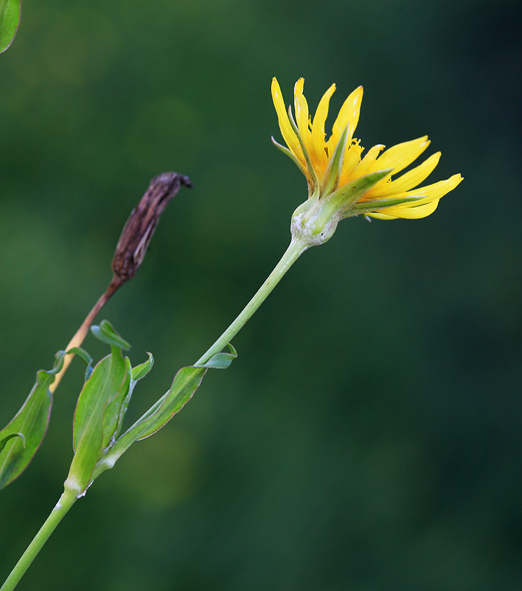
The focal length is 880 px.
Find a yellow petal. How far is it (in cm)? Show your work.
Position in the image: (285, 123)
Edge pixels: (272, 78), (303, 167)
Size in pixels = sqrt((303 - 272)**2 + (167 - 78)**2) = 94 px
True size ~ 2.1 cm
Distance = focal length * true size / size in pixels = 880 * 2.1 / 94 = 19.7 cm
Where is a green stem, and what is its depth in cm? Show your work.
Position in the image: (258, 298)
Edge pixels: (0, 589), (302, 242)
Size in pixels = sqrt((302 - 0)**2 + (589 - 242)**2) = 460 px
True size ~ 9.0 cm
Distance = focal length * true size / size in pixels = 880 * 9.0 / 460 = 17.2 cm
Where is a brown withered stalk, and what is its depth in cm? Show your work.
Position in the image: (130, 249)
Edge pixels: (51, 390), (173, 172)
Size in pixels = sqrt((173 - 51)**2 + (390 - 172)**2) = 250 px
True size ~ 5.5 cm
Distance = focal length * true size / size in pixels = 880 * 5.5 / 250 = 19.4 cm
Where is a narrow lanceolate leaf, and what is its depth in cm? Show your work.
Position in the image: (98, 415)
Edge pixels: (78, 492), (118, 347)
Size in pixels = sqrt((118 - 78)**2 + (492 - 347)**2) = 150 px
True size ~ 2.8 cm
Distance = focal length * true size / size in pixels = 880 * 2.8 / 150 = 16.4 cm
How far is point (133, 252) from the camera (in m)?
0.193
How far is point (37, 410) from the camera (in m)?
0.179
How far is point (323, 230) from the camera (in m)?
0.188
